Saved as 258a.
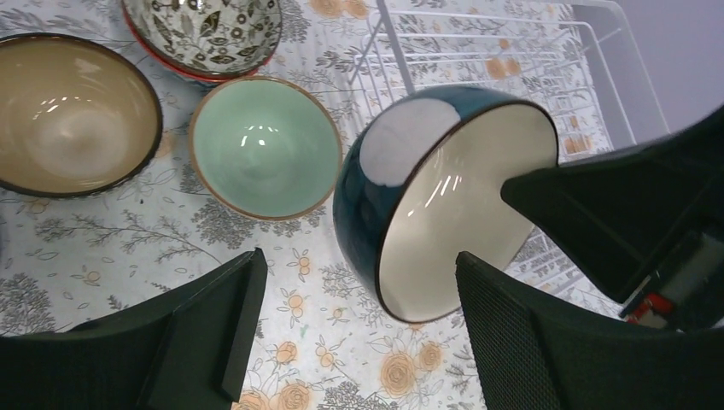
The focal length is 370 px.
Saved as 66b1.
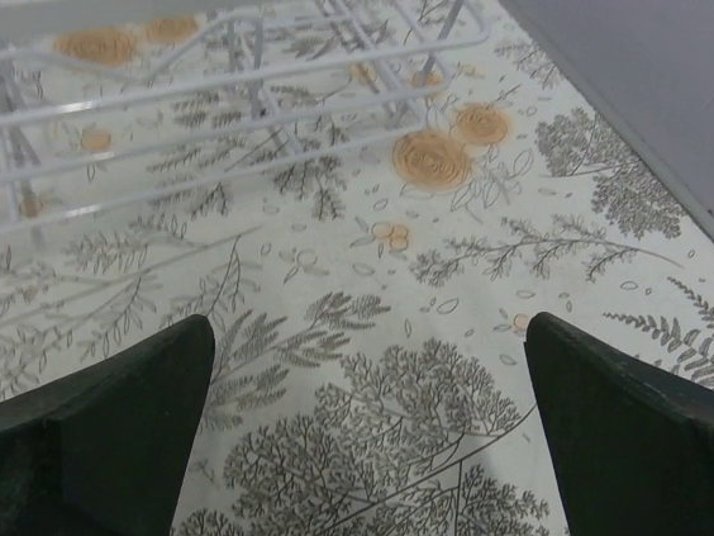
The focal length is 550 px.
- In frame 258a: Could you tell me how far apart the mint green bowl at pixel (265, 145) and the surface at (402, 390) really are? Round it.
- 0.27 m.
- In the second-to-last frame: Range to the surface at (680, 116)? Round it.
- 0.59 m.
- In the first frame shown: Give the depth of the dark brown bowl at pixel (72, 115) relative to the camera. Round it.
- 0.28 m.
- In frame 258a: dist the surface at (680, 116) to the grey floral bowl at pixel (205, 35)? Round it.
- 0.71 m.
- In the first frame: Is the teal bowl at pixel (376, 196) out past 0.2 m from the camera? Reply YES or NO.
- NO.
